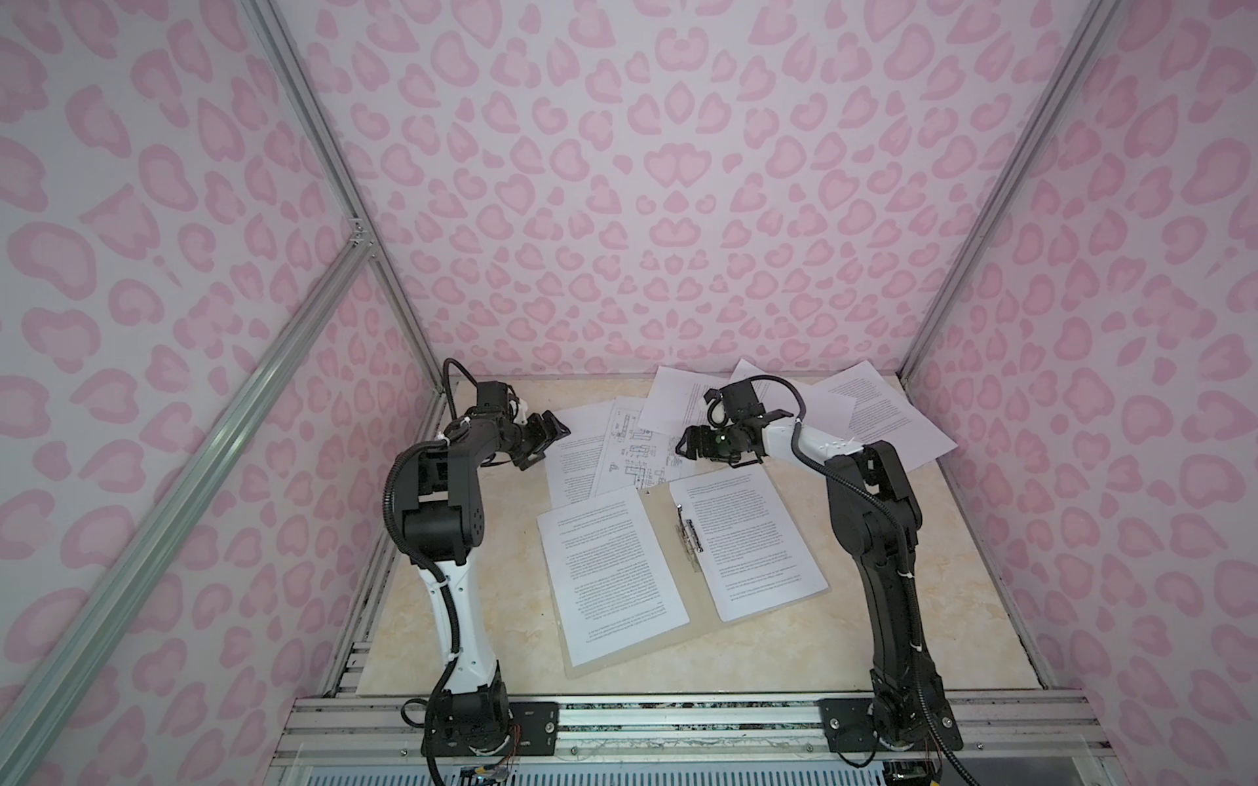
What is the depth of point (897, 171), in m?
0.900
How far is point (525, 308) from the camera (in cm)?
111.9
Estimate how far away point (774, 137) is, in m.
0.858
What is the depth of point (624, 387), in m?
1.218
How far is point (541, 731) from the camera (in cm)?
74.6
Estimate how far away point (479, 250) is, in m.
1.005
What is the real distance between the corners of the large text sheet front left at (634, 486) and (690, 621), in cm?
28.6
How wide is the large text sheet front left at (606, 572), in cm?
20.0
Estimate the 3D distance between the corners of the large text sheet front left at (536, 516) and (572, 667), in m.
0.292
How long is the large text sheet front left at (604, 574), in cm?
29.0
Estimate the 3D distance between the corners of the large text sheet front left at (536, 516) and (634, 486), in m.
0.207
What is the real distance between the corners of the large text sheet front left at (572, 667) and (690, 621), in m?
0.214
